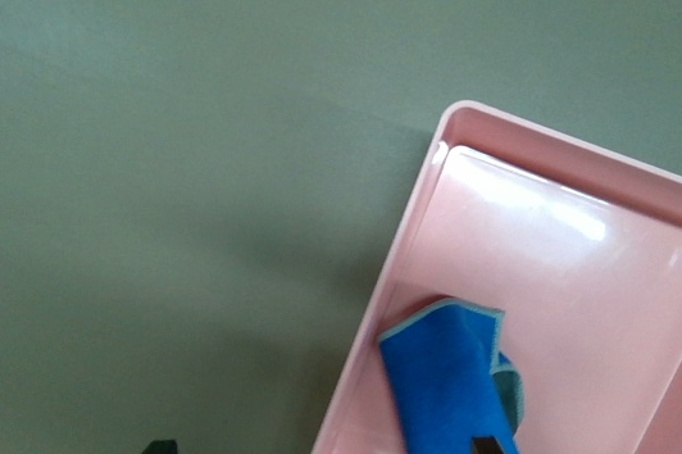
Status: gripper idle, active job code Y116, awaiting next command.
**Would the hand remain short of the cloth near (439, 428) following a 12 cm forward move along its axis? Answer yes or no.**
Yes

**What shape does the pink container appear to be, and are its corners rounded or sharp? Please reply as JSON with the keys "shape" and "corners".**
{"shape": "rectangular", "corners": "rounded"}

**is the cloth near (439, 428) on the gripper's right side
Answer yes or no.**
Yes

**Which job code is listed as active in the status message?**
Y116

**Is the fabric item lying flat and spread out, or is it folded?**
Folded over

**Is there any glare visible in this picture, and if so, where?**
Yes, a bright white reflection shines on the glossy floor of the pink tray.

